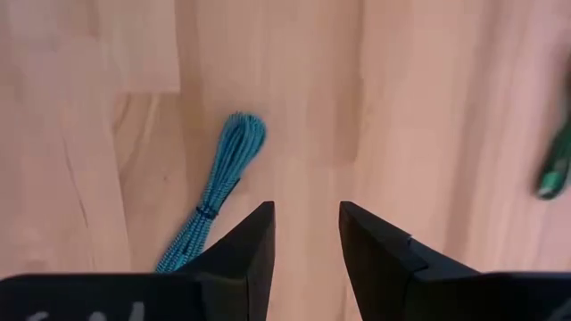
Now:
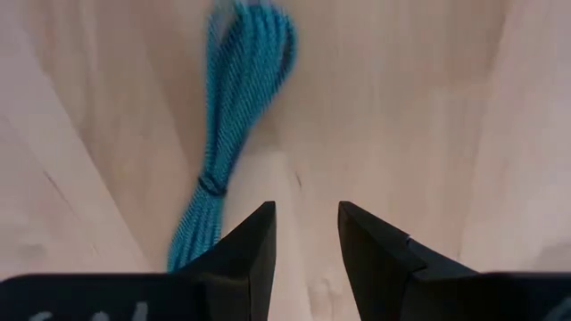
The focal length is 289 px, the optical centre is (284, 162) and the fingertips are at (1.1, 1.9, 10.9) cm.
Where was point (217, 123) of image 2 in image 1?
[218, 172]
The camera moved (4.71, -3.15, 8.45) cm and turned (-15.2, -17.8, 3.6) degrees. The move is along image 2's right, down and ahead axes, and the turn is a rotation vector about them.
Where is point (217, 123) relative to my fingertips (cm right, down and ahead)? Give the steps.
Match in image 1: (218, 172)
Lens distortion: small
Without the rotation = (218, 172) rotated by (15.2, 17.8, -3.6) degrees = (307, 96)
Shift in x = 307 − 217 = 90 px
Pixels from centre = 307 − 284 = 23 px
Depth = (focal length × move right − pixels from centre × move ahead) / shift = (289 × 4.71 − 23 × 8.45) / 90 = (1361.19 − 194.35) / 90 = 1166.84 / 90 = 13.0 cm
Right of the camera = (x − centre x) × depth / focal length = (217 − 284) × 13.0 / 289 = -3.0 cm
Down from the camera = (y − centre y) × depth / focal length = (123 − 162) × 13.0 / 289 = -1.8 cm
From the fingertips = (right, down, depth) − fingertips = (-3.0, -1.8, 13.0) − (1.1, 1.9, 10.9) = (-4.1, -3.7, 2.1) cm
Between the fingers? no
